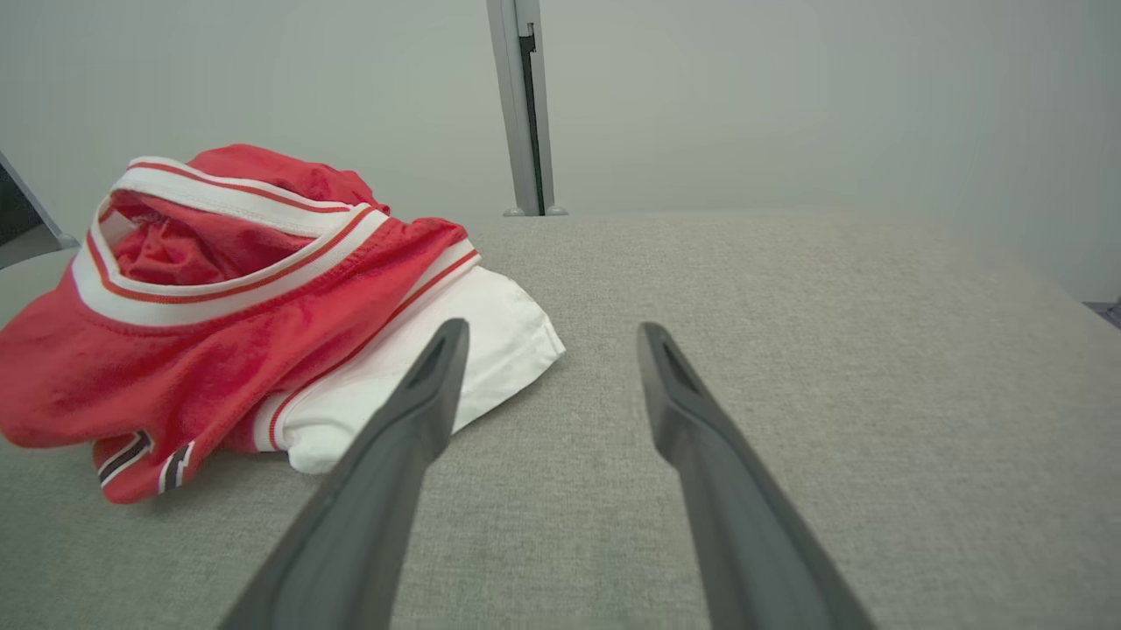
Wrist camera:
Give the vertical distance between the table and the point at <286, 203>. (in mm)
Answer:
89
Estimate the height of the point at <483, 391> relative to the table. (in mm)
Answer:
17
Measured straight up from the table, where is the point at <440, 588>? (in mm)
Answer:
0
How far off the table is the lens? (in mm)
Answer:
170
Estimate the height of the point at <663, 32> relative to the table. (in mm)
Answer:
104
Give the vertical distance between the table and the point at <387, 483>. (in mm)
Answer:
110
